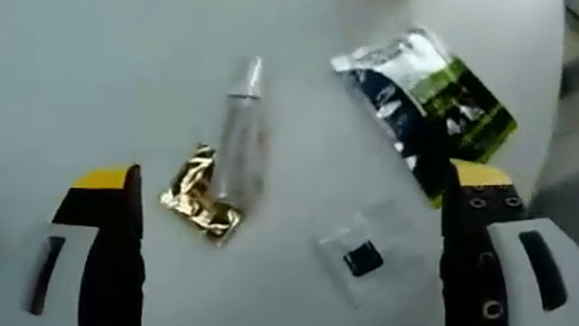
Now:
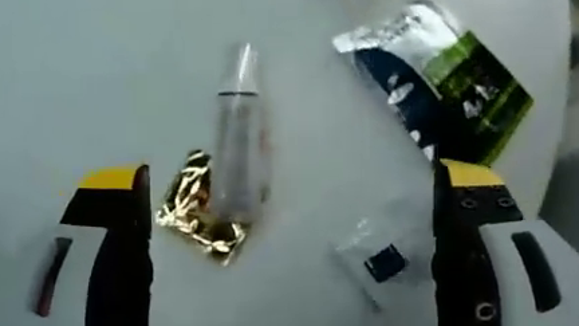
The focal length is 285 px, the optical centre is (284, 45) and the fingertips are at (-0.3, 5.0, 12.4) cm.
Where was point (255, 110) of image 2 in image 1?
[255, 115]
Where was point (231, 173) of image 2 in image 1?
[233, 164]
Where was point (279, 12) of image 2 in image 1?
[285, 33]
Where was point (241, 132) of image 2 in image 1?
[244, 131]
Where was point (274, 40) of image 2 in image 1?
[276, 57]
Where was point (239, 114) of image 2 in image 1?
[246, 114]
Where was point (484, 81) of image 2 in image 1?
[468, 102]
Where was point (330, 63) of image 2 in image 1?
[327, 80]
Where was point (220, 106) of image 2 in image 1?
[228, 106]
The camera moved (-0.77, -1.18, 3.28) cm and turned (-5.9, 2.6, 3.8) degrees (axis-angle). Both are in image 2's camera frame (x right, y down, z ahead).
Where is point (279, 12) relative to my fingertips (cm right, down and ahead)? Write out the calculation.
Match in image 1: (285, 33)
Lens distortion: small
Without the rotation = (285, 33) rotated by (5.9, -2.6, -3.8) degrees = (270, 4)
Parallax in x = 270 − 279 = -9 px, too small to triangulate
Depth by eye ≈ 25.3 cm
Right of the camera = (x − centre x) × depth ÷ focal length = (279 − 284) × 25.3 ÷ 285 = -0.4 cm
Down from the camera = (y − centre y) × depth ÷ focal length = (12 − 45) × 25.3 ÷ 285 = -2.9 cm
From the fingertips = (right, down, depth) − fingertips = (-0.4, -2.9, 25.3) − (-0.3, 5.0, 12.4) = (-0.1, -7.9, 12.9) cm
Would closing now pinch that exact spot? no
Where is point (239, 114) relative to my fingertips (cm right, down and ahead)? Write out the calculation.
Match in image 1: (246, 114)
Lens distortion: small
Without the rotation = (246, 114) rotated by (5.9, -2.6, -3.8) degrees = (237, 87)
Parallax in y = 87 − 114 = -27 px
Pixels from centre = 87 − 45 = 42 px
Depth = (focal length × move down − pixels from centre × move ahead) ÷ parallax = (285 × (-1.18) − 42 × 3.28) ÷ (-27) = (-336.3 − 137.76) ÷ (-27) = -474.06 ÷ (-27) = 17.6 cm
Right of the camera ≈ -2.9 cm
Down from the camera ≈ 4.4 cm
From the fingertips = (right, down, depth) − fingertips = (-2.9, 4.4, 17.6) − (-0.3, 5.0, 12.4) = (-2.6, -0.6, 5.2) cm
Would closing now pinch that exact spot? no
